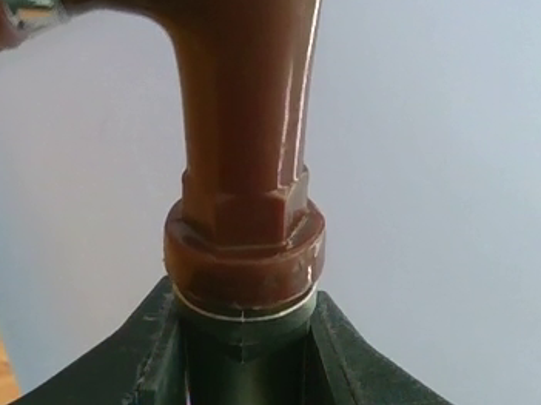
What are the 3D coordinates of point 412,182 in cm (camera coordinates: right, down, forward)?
(18.3, -2.5, 86.7)

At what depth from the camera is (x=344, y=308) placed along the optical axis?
848 millimetres

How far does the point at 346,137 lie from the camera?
0.887 meters

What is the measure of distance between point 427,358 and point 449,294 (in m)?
0.083

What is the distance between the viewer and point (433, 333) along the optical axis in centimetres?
83.2

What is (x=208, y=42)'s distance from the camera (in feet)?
0.280

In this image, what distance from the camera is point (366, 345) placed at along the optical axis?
107 mm

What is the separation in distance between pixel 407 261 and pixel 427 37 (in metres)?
0.300

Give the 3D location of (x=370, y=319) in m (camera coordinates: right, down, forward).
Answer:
(0.126, 0.148, 0.842)

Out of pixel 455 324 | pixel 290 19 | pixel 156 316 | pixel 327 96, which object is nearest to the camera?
pixel 290 19

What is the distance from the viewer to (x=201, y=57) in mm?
87

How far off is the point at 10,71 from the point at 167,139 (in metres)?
0.259

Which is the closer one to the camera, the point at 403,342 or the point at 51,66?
the point at 403,342

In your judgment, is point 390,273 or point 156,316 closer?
point 156,316

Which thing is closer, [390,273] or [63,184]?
[390,273]

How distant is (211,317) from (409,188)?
784mm

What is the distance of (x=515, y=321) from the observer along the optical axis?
2.707ft

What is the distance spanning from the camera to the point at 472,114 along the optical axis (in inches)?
34.44

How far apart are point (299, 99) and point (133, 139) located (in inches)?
33.56

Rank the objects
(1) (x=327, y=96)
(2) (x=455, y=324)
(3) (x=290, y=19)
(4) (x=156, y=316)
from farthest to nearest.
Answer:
(1) (x=327, y=96)
(2) (x=455, y=324)
(4) (x=156, y=316)
(3) (x=290, y=19)

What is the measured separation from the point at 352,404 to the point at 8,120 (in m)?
0.949

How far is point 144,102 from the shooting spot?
92.9cm

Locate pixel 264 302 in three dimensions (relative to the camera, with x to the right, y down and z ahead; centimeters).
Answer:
(-0.1, 1.6, 10.5)
